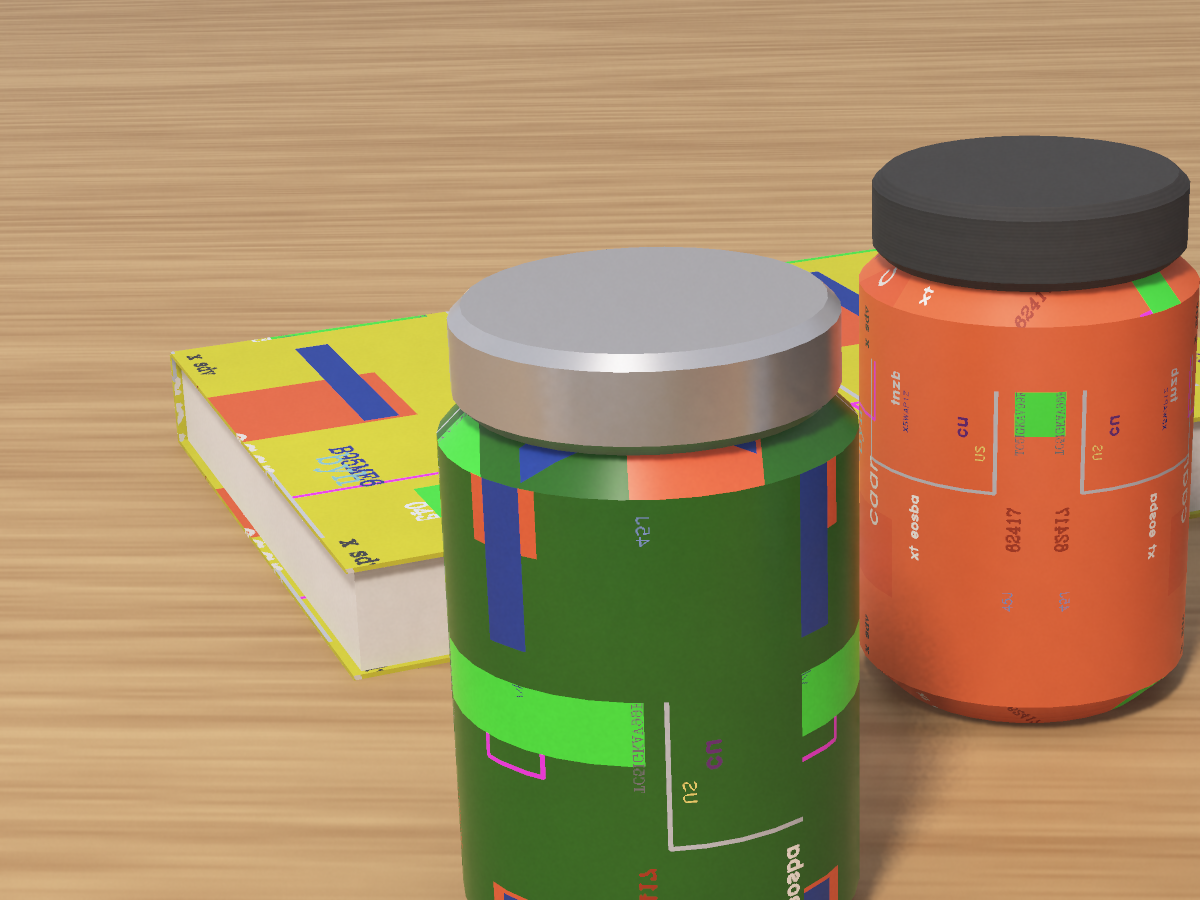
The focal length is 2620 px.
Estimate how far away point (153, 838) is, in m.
0.451
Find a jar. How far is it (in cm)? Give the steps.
Location: (1026, 425)
Edges: (1029, 136), (1029, 722)
Size in pixels = 722 − 136 = 586 px
Physical size ≈ 10.9 cm
Depth = focal length × physical size / size in pixels = 2620 × 10.9 / 586 = 48.7 cm
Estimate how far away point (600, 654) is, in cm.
37.6
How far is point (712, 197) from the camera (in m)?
0.845
